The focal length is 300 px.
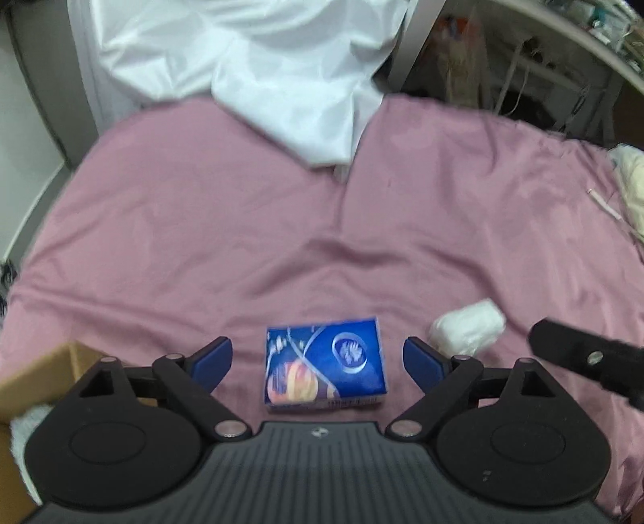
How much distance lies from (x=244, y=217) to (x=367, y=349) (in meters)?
0.156

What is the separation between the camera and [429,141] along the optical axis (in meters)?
0.306

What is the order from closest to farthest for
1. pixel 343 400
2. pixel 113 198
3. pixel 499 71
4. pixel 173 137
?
pixel 343 400 < pixel 113 198 < pixel 173 137 < pixel 499 71

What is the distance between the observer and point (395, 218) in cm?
25.0

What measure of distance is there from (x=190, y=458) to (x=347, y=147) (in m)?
0.278

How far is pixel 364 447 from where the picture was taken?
54 millimetres

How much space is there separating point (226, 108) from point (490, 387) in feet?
1.318

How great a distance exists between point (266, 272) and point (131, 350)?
0.123 meters

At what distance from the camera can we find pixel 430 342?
18.8 cm

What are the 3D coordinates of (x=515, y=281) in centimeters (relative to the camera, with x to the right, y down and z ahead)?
(16.3, 1.0, 20.9)

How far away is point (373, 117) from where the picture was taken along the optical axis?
317mm

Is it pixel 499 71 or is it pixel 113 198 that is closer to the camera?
pixel 113 198

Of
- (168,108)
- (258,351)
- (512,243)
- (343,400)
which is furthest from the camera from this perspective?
(168,108)

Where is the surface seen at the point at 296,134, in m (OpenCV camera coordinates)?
(-0.023, -0.141, 0.292)

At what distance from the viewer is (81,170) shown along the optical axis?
312 millimetres

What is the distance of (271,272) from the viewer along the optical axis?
223 mm

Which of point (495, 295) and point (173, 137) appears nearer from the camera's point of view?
point (495, 295)

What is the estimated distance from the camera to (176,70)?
0.366 meters

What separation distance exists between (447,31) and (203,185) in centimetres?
69.6

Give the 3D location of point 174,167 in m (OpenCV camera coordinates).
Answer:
(-0.160, -0.113, 0.294)

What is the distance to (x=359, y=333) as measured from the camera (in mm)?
179

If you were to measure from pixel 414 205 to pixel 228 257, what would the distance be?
169 mm
